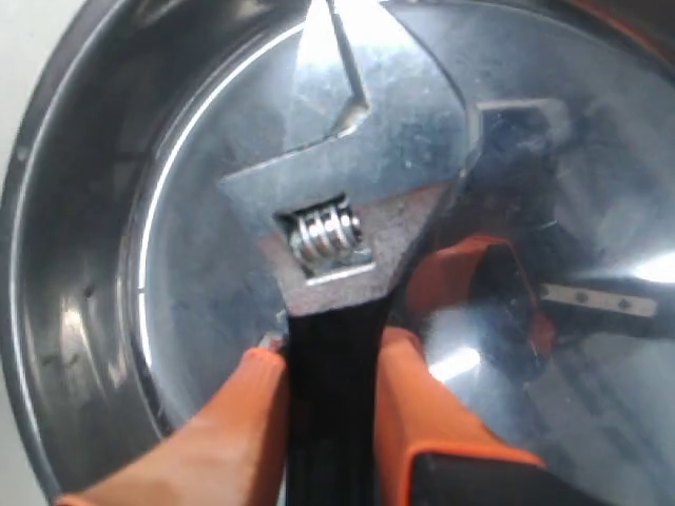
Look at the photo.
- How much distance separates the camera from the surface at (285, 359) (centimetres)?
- Close to 10.0 centimetres.
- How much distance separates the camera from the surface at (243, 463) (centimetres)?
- Close to 6.7 centimetres.
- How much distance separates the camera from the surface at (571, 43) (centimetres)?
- Close to 12.6 centimetres.
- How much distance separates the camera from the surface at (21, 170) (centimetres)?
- Close to 14.7 centimetres.
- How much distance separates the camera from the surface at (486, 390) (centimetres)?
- Close to 14.6 centimetres.
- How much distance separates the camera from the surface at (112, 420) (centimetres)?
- Close to 17.4 centimetres.
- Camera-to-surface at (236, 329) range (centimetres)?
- Depth: 16.9 centimetres.
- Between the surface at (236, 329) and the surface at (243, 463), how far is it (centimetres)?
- Close to 10.4 centimetres.
